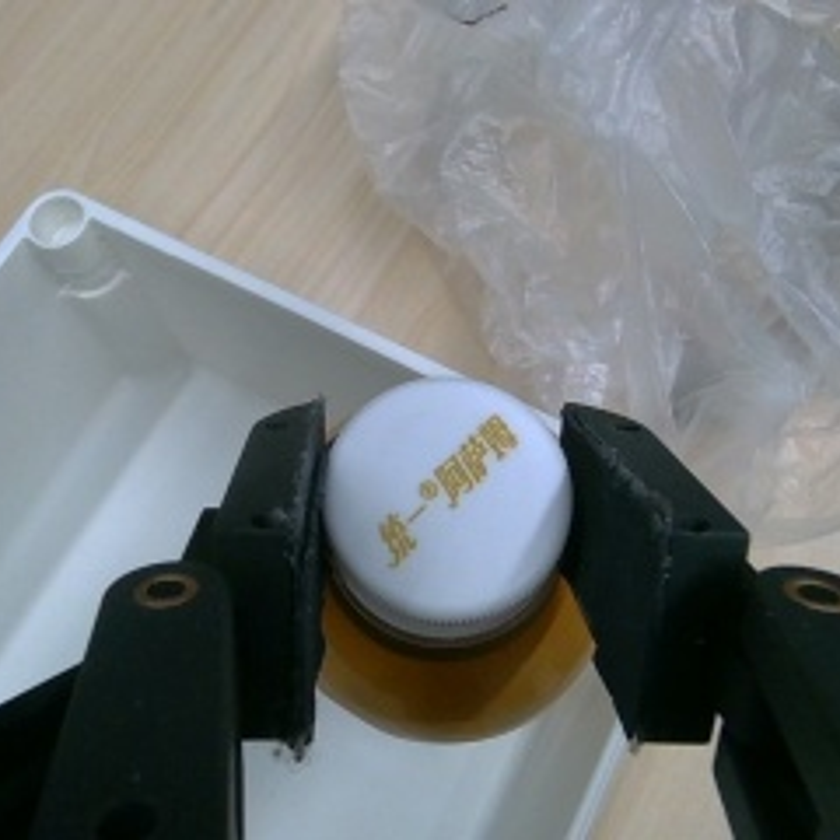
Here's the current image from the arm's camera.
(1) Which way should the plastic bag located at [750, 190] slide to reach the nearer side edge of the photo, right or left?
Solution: right
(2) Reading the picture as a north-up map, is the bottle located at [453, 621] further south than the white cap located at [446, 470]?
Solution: yes
